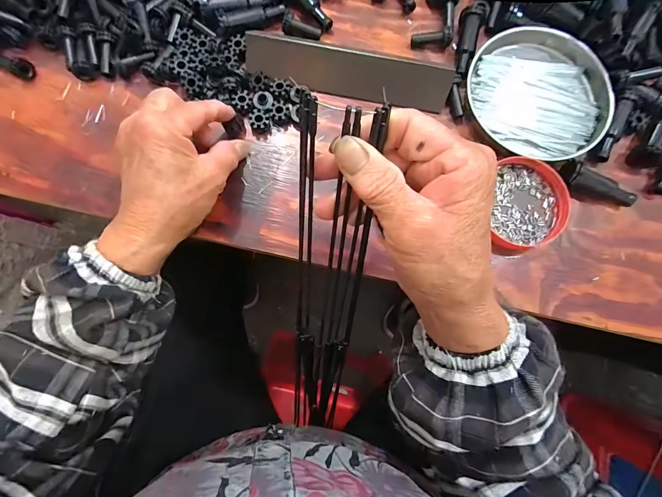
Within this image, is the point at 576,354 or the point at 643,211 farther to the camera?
the point at 576,354

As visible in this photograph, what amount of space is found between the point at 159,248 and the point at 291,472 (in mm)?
179

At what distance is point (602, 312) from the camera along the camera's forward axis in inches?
11.52

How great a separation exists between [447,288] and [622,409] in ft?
3.900

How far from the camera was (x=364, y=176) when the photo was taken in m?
0.168

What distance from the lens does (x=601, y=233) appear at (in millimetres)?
304

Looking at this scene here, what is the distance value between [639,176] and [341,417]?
48.4 centimetres

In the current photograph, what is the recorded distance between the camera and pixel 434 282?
167 millimetres

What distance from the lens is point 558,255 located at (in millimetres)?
296

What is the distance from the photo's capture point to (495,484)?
0.738 ft

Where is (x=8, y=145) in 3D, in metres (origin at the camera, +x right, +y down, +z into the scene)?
(-0.293, -0.094, 0.302)

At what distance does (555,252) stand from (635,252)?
77 mm

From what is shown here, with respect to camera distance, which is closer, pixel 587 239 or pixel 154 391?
pixel 587 239

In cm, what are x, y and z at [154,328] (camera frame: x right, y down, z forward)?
(-13.4, 6.1, 25.3)

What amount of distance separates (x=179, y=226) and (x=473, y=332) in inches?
8.17

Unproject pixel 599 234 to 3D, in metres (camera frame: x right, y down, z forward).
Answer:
(0.245, -0.013, 0.304)

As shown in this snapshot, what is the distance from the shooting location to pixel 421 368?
223mm

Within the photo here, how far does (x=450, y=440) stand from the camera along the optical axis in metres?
0.204

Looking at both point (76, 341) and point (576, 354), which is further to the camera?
point (576, 354)

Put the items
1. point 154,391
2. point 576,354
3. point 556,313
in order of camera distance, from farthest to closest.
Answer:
point 576,354
point 154,391
point 556,313

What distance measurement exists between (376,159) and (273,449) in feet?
0.738

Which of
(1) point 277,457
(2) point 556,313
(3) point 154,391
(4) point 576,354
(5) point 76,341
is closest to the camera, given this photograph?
(5) point 76,341

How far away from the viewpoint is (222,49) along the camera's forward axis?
0.309 m
